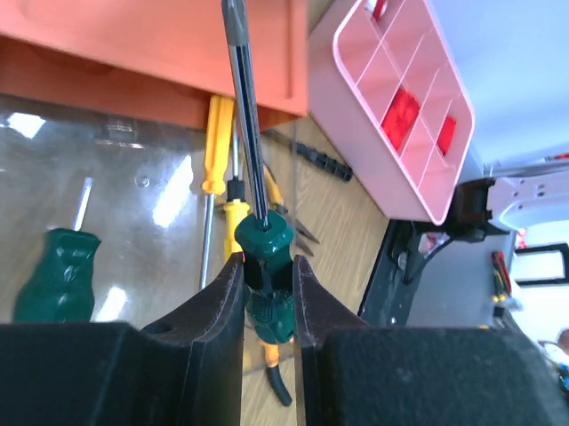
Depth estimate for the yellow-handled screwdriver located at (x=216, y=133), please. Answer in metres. 0.239 metres.
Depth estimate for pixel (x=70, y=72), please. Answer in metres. 0.192 metres.
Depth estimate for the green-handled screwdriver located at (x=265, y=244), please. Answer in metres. 0.123 metres.
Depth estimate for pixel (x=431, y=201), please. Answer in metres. 0.515 metres.
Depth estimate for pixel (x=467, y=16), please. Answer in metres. 0.579 metres.
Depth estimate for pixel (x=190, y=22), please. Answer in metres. 0.173 metres.
